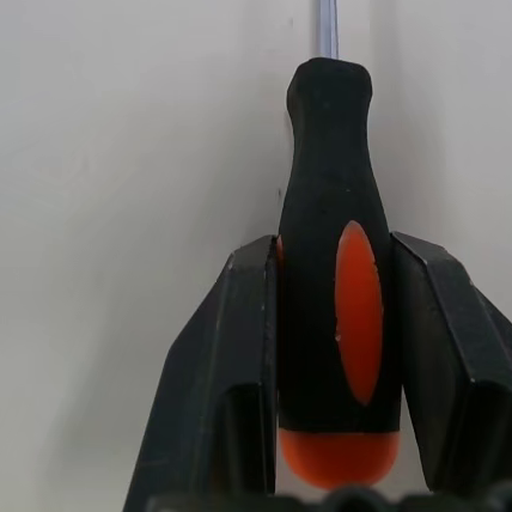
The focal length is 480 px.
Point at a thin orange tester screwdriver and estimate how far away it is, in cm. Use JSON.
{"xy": [339, 386], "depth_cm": 7.7}
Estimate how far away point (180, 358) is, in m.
0.064
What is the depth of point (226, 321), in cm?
6.6
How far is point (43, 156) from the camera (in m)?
0.109
